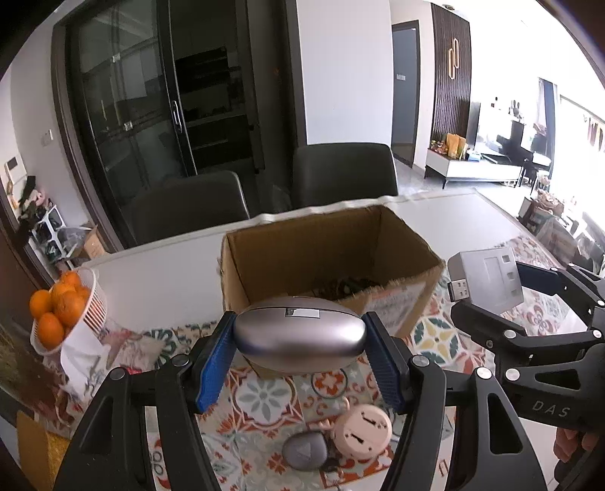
What's the depth to pixel (266,125) in feet? Answer in JSON.
=> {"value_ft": 4.5}
Find how much deeper pixel (441,145) is than pixel (328,134) in this image. In feet, please. Answer in JSON.
=> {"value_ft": 2.7}
Pixel (466,152) — depth in feet? Answer in JSON.
=> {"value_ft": 6.7}
Is pixel (233,150) in excess of 18 feet from the lens? Answer in JSON.
=> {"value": false}
Which one's further back, pixel (435,78) or pixel (361,87)? Answer in JSON.
=> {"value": "pixel (435,78)"}
